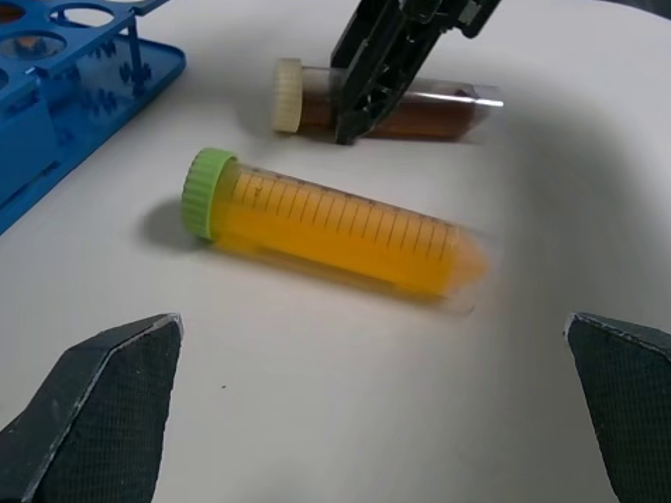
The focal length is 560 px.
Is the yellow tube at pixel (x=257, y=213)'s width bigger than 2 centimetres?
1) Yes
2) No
1) Yes
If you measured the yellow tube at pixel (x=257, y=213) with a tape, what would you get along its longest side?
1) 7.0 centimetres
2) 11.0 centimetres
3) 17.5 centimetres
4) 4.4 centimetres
2) 11.0 centimetres
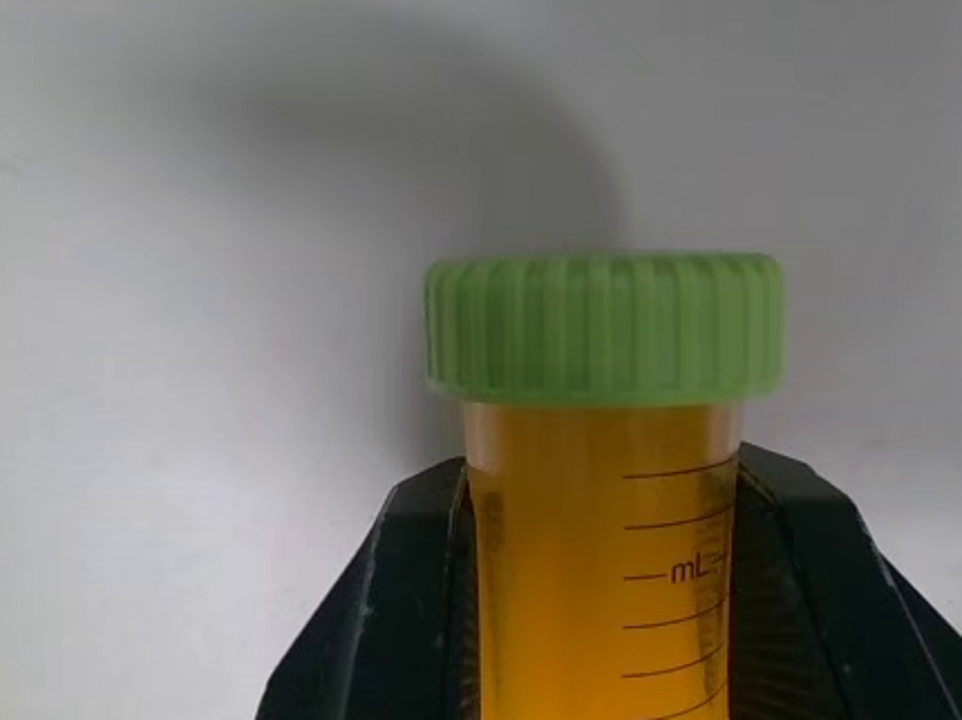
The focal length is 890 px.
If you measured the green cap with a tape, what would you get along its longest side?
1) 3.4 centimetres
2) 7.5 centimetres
1) 3.4 centimetres
